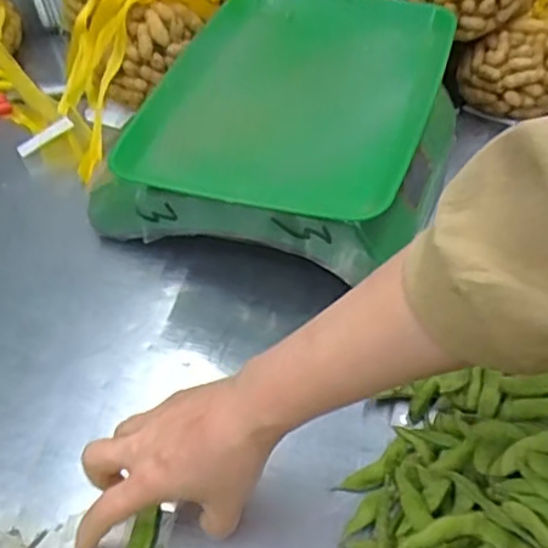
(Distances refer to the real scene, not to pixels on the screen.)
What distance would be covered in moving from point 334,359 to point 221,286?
263 millimetres

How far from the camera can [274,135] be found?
0.56m

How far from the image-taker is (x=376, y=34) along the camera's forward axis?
63.2 cm

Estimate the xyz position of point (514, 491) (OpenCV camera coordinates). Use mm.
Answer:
(140, 127, 390)

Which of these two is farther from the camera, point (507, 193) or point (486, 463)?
point (486, 463)

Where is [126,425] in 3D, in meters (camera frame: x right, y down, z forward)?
(-0.094, 0.098, 0.451)

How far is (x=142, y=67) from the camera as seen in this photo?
2.345 feet

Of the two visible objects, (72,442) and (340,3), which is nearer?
(72,442)

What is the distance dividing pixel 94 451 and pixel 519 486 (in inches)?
10.23

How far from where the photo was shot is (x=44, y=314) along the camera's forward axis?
59.4 centimetres

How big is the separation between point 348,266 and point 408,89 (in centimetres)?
17.1

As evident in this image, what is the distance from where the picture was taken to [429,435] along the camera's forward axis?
438 millimetres

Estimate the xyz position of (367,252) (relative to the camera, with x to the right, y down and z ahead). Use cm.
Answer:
(7.2, -1.7, 52.9)

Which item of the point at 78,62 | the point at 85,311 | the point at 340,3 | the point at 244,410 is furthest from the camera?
the point at 78,62

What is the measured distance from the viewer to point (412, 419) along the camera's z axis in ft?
1.60

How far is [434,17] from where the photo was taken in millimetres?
643

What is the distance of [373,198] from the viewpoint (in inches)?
19.24

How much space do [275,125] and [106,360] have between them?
229mm

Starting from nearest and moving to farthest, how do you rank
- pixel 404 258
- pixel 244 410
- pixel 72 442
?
pixel 404 258 → pixel 244 410 → pixel 72 442

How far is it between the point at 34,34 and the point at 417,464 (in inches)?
28.12

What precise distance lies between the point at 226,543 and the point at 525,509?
190 millimetres

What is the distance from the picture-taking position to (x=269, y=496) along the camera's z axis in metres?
0.47

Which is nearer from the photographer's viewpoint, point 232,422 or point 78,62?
point 232,422
